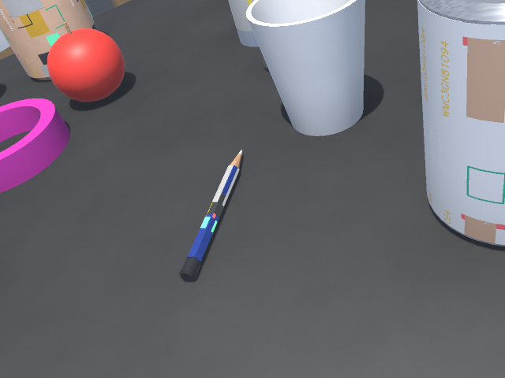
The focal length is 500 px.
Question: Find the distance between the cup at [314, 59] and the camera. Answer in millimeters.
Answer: Estimated at 273 millimeters.

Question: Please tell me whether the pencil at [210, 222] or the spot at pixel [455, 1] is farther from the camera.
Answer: The pencil at [210, 222] is farther.

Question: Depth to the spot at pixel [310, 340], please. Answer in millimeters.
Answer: Estimated at 207 millimeters.

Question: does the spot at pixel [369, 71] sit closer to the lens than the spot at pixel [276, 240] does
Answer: No

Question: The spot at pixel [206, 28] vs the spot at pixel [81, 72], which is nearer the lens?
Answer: Should be the spot at pixel [81, 72].

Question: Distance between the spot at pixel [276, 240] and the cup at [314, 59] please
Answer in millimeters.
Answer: About 102 millimeters.

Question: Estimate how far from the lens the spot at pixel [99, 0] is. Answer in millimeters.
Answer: 3220 millimeters, roughly.

